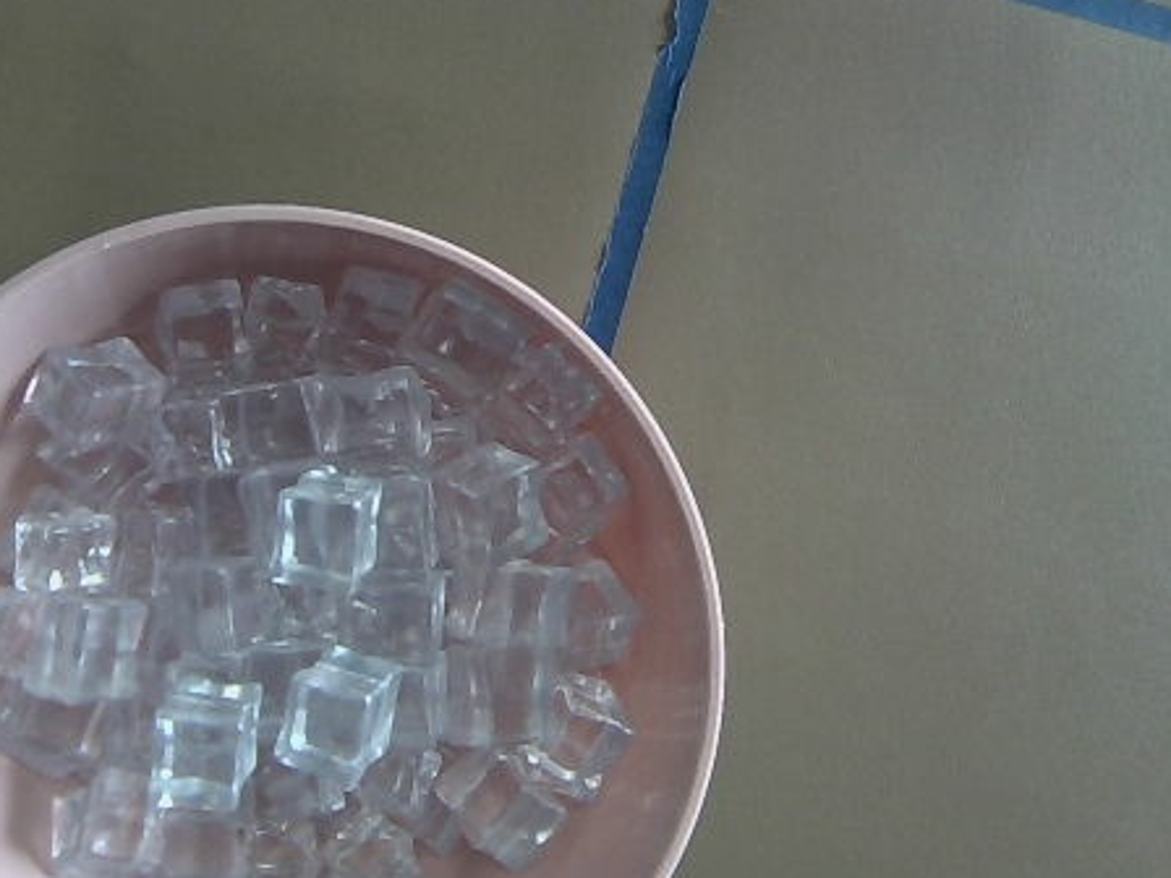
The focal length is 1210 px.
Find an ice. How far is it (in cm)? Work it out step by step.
Position in the image: (503, 811)
Endpoints: (447, 766), (542, 845)
Apparent span = sqrt((542 - 447)**2 + (845 - 766)**2) = 124 px
Real span ~ 3.1 cm
Distance from the camera = focal length * real span / apparent span = 1210 * 3.1 / 124 = 30.2 cm
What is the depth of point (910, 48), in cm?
35.9
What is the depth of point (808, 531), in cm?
36.2
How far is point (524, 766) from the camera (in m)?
0.31
